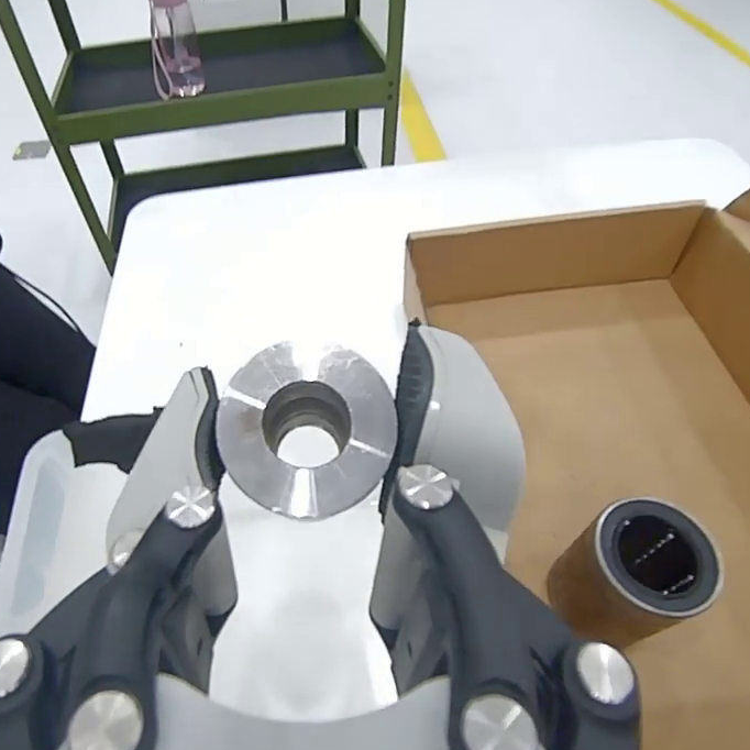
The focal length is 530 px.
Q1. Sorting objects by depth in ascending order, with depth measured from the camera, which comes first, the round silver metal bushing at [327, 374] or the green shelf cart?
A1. The round silver metal bushing

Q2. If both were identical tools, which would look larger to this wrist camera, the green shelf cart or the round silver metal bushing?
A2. The round silver metal bushing

